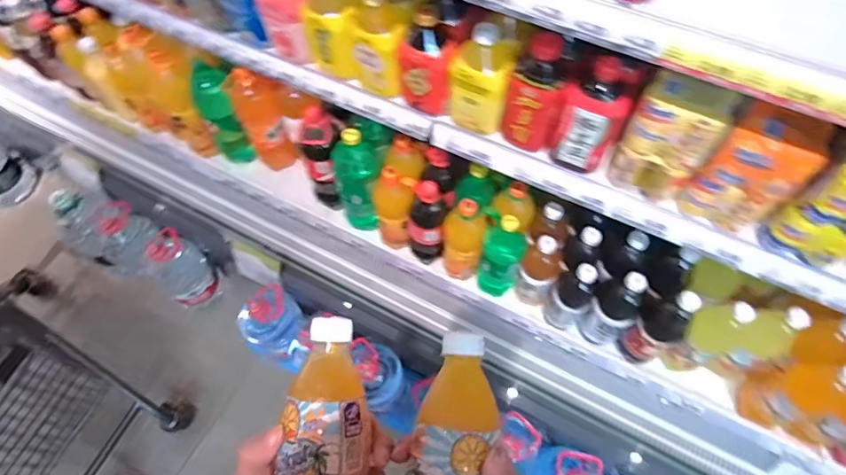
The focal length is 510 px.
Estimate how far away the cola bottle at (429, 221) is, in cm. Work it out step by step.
Edges: (430, 180), (422, 262)
Real size ≈ 18.5 cm
Size in pixels = √((430 − 422)² + (262 − 180)²) = 82 px
Distance = focal length × real size / size in pixels = 510 × 18.5 / 82 = 115.1 cm
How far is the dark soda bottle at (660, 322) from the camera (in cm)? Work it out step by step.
Edges: (628, 359), (698, 295)
Real size ≈ 18.7 cm
Size in pixels = √((698 − 628)² + (359 − 295)²) = 95 px
Distance = focal length × real size / size in pixels = 510 × 18.7 / 95 = 100.4 cm
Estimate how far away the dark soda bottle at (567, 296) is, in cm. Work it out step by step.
Edges: (588, 262), (555, 328)
Real size ≈ 15.1 cm
Size in pixels = √((588 − 555)² + (328 − 262)²) = 74 px
Distance = focal length × real size / size in pixels = 510 × 15.1 / 74 = 104.1 cm
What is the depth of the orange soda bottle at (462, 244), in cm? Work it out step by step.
Edges: (470, 199), (453, 277)
Real size ≈ 17.6 cm
Size in pixels = √((470 − 453)² + (277 − 199)²) = 80 px
Distance = focal length × real size / size in pixels = 510 × 17.6 / 80 = 112.2 cm
